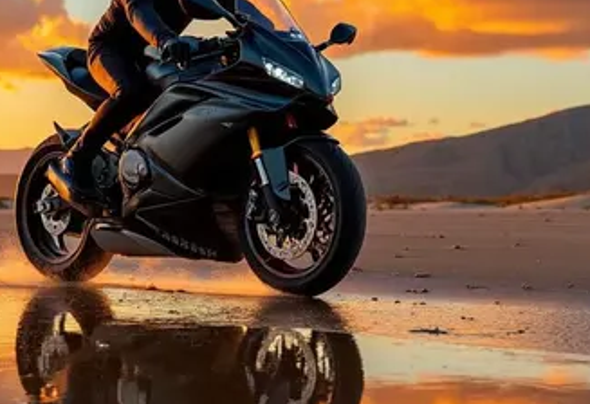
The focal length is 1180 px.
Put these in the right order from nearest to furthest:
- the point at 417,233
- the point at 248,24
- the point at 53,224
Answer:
the point at 248,24, the point at 53,224, the point at 417,233

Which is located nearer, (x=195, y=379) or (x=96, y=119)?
(x=195, y=379)

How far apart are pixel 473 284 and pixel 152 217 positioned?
2237 millimetres

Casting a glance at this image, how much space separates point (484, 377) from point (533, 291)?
11.5 ft

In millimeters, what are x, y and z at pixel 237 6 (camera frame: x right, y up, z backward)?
(-362, 1224, -7383)

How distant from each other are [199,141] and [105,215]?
1204 mm

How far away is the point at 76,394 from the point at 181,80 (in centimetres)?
387

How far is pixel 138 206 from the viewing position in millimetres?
7654

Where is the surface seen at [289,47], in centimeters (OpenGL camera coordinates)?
(-3, 90, -693)

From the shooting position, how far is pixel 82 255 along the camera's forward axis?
853 centimetres

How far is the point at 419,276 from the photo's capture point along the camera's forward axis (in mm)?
8727

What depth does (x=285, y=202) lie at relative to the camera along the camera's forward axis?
22.8ft

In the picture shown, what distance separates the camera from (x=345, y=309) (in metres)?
6.43

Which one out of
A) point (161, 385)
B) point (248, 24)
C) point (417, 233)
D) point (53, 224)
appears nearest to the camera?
point (161, 385)

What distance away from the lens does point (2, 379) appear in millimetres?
4102

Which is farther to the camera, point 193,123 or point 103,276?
point 103,276

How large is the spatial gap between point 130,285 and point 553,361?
418 centimetres

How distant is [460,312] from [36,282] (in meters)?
3.47

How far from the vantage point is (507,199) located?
143ft

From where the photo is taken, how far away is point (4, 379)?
410cm

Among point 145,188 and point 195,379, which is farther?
point 145,188

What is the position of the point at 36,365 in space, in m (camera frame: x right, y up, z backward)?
(-0.98, -0.62, -4.43)

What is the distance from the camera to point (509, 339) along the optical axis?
5.13m
